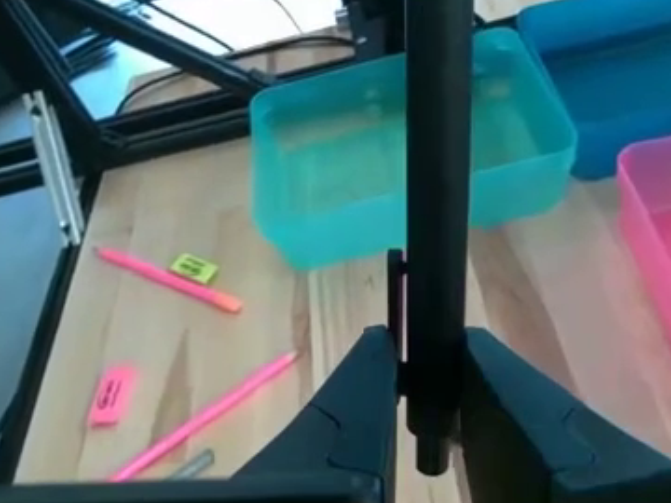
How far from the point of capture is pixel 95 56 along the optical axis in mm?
2841

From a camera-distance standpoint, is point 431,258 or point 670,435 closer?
point 431,258

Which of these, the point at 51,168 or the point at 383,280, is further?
the point at 51,168

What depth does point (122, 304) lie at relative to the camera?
541 mm

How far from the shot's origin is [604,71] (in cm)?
57.8

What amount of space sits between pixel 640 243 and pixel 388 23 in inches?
13.18

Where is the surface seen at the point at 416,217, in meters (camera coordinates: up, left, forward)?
(0.005, -0.013, 0.096)

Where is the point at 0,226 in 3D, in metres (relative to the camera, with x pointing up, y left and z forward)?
(0.086, 1.144, 2.146)

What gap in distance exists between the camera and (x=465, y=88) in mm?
90

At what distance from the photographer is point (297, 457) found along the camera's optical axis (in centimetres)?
6.4

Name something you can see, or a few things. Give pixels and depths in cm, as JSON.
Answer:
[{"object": "dark pen", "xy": [437, 140], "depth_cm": 9.1}]

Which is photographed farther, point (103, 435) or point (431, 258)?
point (103, 435)

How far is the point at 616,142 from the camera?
45.7 cm

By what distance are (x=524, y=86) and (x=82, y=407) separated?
45.8cm

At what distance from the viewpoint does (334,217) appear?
1.509 feet

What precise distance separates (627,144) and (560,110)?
6.0 cm

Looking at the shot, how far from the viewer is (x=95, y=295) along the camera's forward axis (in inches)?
21.96

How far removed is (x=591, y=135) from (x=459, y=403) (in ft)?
1.340
